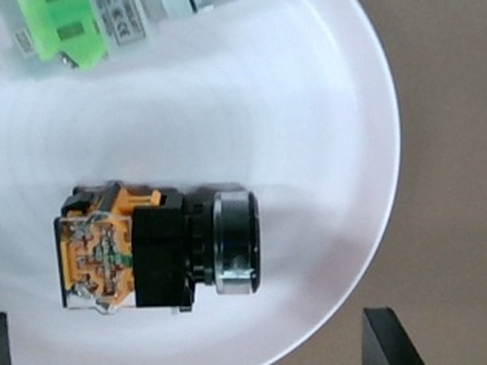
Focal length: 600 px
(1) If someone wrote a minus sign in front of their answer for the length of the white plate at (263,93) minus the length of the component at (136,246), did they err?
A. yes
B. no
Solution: A. yes
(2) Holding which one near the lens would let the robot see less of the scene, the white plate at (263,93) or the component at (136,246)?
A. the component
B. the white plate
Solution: B. the white plate
